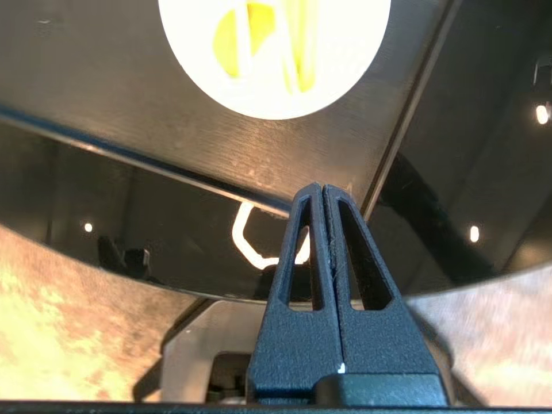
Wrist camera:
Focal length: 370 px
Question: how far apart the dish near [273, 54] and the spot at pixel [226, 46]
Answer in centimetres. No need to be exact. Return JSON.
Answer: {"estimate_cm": 3}

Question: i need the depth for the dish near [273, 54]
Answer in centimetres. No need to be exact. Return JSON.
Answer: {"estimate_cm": 24}

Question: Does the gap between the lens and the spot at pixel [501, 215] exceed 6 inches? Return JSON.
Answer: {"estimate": true}

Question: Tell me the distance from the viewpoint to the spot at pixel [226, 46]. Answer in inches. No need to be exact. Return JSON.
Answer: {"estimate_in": 9}

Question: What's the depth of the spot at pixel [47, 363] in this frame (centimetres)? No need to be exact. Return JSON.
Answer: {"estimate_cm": 97}

